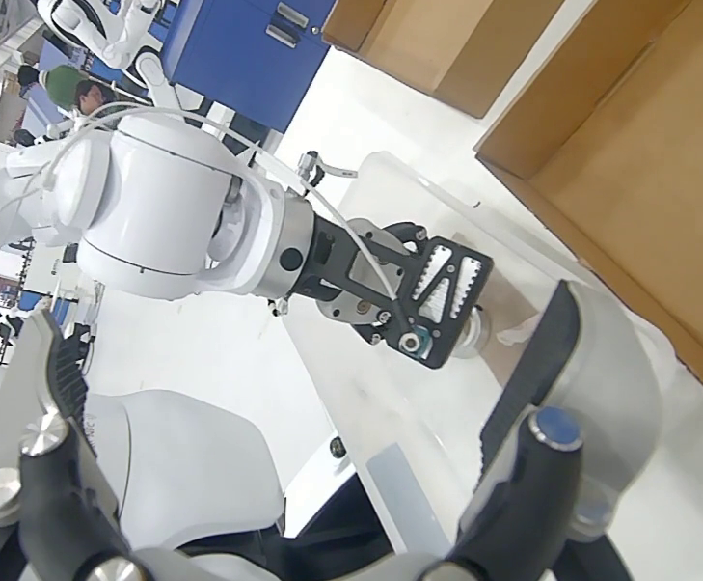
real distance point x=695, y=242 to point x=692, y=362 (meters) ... 0.095
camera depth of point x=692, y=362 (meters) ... 0.249
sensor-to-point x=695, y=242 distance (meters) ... 0.307
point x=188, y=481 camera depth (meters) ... 0.446
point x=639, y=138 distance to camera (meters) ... 0.345
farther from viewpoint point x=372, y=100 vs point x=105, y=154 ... point x=372, y=100
